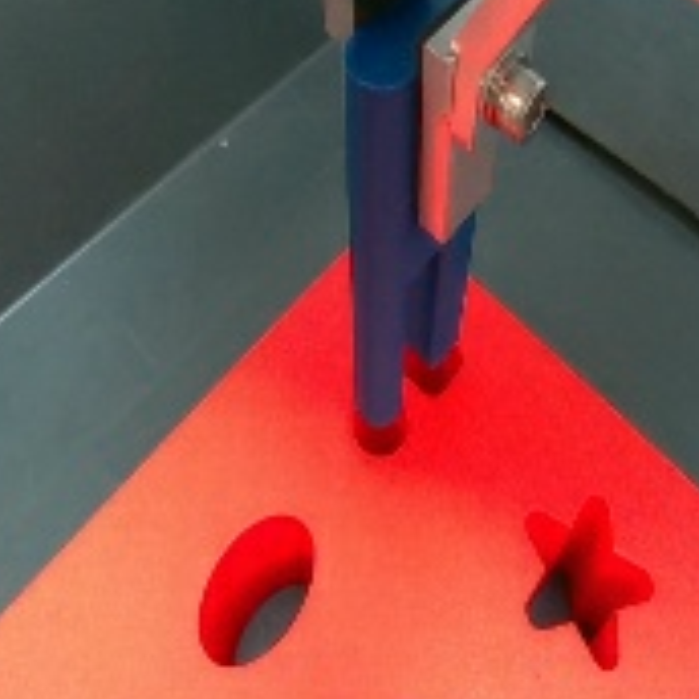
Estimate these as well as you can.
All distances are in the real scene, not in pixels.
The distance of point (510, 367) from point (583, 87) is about 16.0 centimeters.
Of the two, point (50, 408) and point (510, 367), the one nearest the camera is point (510, 367).
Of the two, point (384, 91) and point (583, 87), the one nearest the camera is point (384, 91).
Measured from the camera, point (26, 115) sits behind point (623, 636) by 9.4 centimeters.
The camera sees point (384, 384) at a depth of 17.9 centimeters.
